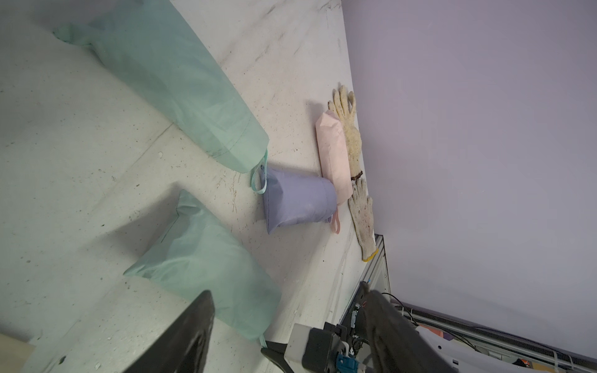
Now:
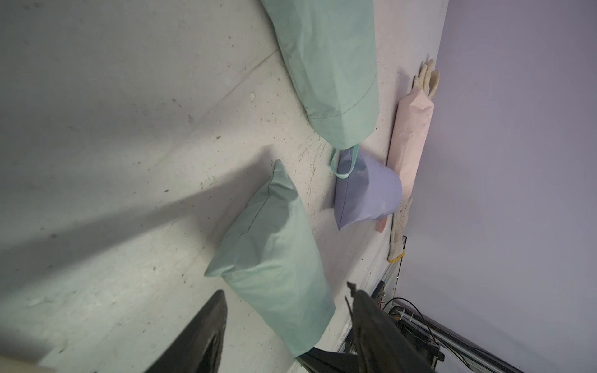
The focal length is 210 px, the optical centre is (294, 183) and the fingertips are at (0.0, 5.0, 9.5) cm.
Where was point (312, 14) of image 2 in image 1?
[177, 102]
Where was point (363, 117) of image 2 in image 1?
[251, 147]
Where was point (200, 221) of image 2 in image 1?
[133, 243]
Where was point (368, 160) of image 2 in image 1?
[282, 175]
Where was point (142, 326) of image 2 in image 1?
[97, 322]
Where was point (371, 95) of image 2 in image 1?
[250, 132]
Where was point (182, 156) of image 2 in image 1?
[111, 202]
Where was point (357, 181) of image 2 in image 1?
[274, 193]
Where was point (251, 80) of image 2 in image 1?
[157, 145]
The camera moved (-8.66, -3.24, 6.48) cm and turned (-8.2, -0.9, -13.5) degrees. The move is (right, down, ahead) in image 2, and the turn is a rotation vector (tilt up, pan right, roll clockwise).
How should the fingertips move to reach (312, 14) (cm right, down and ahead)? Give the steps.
In image 1: (177, 102)
Lens distortion: small
With the camera's turn undone = (177, 102) rotated by (8.2, 0.9, 13.5) degrees = (200, 39)
Shift in x = 200 - 312 = -112 px
Pixels from centre = 200 - 294 = -94 px
Depth = (focal length * move right - pixels from centre * move ahead) / shift = (210 * (-8.66) - (-94) * 6.48) / (-112) = (-1818.6 - (-609.12)) / (-112) = -1209.48 / (-112) = 10.8 cm
Right of the camera: about 1.0 cm
Down from the camera: about -8.2 cm
Offset = (right, down, depth) - fingertips = (1.0, -8.2, 10.8) - (0.0, 5.0, 9.5) = (1.0, -13.2, 1.3) cm
Between the fingers? no
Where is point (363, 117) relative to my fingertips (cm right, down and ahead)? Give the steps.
In image 1: (251, 147)
Lens distortion: small
With the camera's turn undone = (251, 147) rotated by (8.2, 0.9, 13.5) degrees = (266, 106)
Shift in x = 266 - 363 = -97 px
Pixels from centre = 266 - 294 = -28 px
Depth = (focal length * move right - pixels from centre * move ahead) / shift = (210 * (-8.66) - (-28) * 6.48) / (-97) = (-1818.6 - (-181.44)) / (-97) = -1637.16 / (-97) = 16.9 cm
Right of the camera: about 5.6 cm
Down from the camera: about -5.0 cm
Offset = (right, down, depth) - fingertips = (5.6, -5.0, 16.9) - (0.0, 5.0, 9.5) = (5.6, -10.0, 7.4) cm
Between the fingers? no
